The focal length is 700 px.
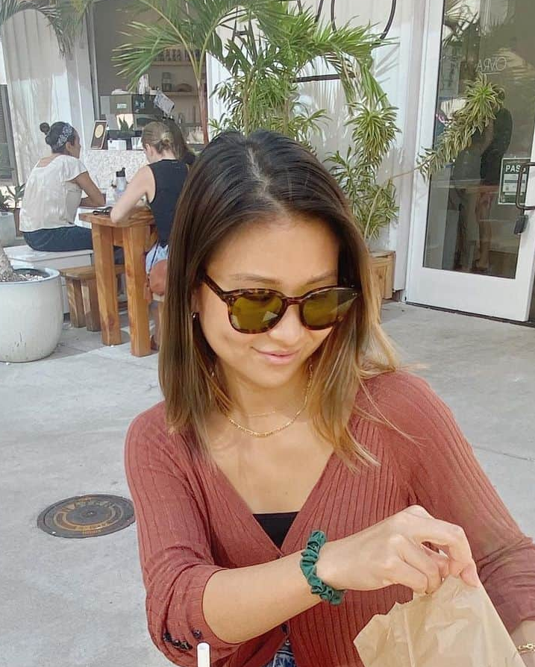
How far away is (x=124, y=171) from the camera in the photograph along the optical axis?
24.6 ft

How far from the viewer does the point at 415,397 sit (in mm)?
1207

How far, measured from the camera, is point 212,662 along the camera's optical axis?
1.06 metres

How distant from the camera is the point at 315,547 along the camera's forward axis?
0.87 m

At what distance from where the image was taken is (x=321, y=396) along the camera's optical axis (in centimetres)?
122

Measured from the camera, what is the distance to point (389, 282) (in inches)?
223

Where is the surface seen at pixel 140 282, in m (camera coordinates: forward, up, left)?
(4.56, 0.33, 0.82)

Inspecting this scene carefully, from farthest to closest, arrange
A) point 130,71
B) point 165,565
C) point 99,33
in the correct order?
point 99,33 > point 130,71 > point 165,565

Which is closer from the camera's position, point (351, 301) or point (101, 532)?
point (351, 301)

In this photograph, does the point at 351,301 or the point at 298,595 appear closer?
the point at 298,595

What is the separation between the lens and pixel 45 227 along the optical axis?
17.4 feet

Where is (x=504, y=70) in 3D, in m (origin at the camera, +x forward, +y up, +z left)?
(4.97, 1.77, -1.60)

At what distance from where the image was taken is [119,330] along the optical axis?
4906 mm

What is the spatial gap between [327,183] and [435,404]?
1.35 ft

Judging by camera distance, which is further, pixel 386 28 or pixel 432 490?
pixel 386 28

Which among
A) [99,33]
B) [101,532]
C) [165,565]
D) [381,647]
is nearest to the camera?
[381,647]

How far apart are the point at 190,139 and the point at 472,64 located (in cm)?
443

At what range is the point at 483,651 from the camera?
709 mm

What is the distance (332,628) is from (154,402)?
9.26 feet

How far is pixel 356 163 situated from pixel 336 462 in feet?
15.2

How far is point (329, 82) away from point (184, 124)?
3671mm

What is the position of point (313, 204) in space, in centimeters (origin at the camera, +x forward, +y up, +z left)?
(112, 20, -7)

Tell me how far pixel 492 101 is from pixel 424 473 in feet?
14.4
